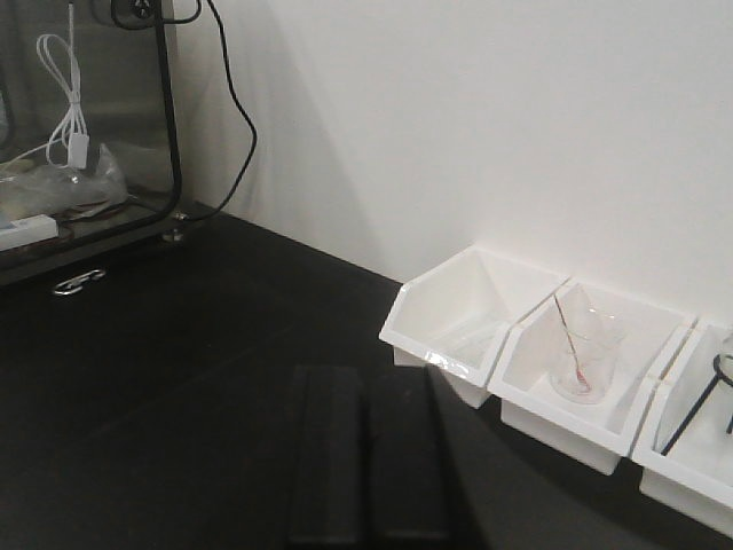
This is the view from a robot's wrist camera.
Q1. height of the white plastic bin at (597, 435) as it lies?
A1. approx. 0.107 m

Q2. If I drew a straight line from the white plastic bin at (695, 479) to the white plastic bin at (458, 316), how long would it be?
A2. approx. 0.377 m

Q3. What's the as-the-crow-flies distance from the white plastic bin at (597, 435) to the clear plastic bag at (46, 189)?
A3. approx. 0.892 m

